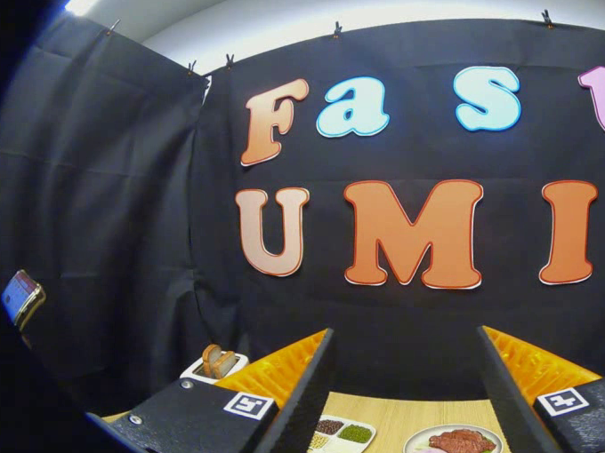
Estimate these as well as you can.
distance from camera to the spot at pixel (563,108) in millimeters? 471 millimetres
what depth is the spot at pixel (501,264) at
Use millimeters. 581 millimetres
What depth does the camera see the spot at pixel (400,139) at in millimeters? 718 millimetres
